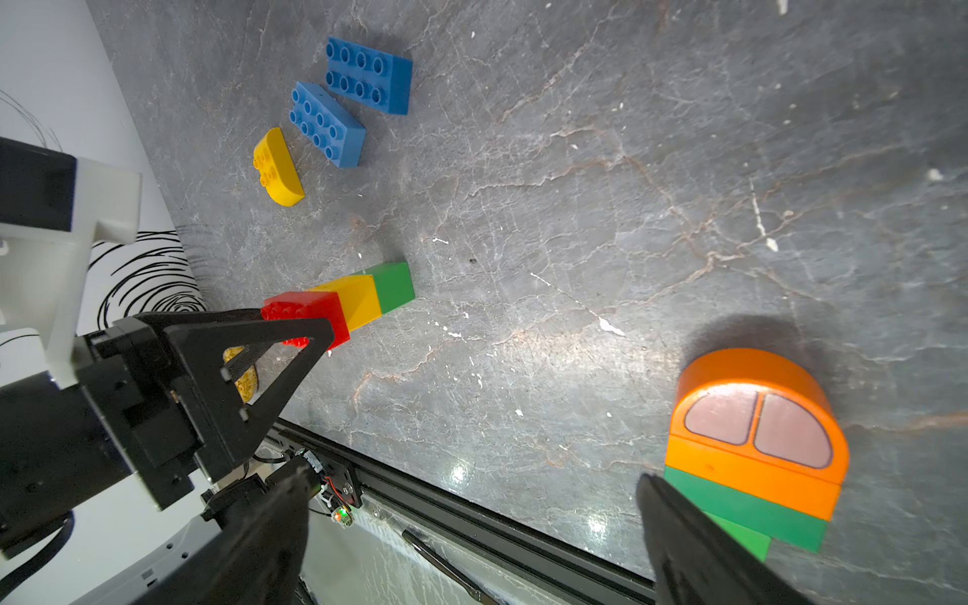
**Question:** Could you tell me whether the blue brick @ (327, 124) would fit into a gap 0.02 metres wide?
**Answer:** No

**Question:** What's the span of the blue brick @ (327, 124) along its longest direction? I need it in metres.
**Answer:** About 0.071 metres.

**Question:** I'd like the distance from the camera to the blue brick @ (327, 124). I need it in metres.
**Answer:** Its depth is about 0.264 metres.

